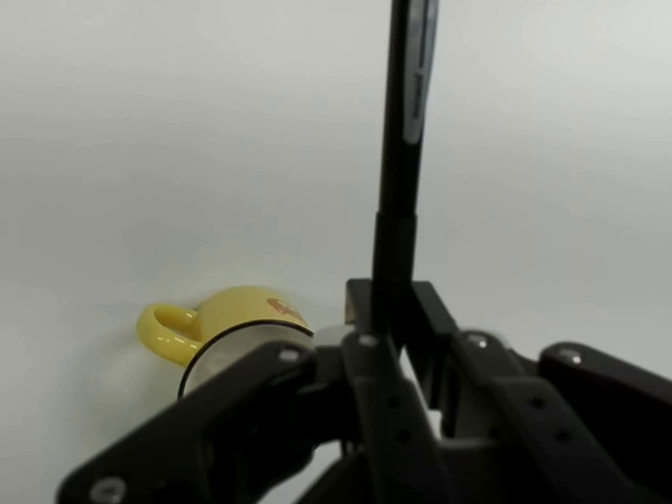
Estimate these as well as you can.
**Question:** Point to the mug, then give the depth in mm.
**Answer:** (236, 305), 343mm

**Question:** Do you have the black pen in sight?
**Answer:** yes

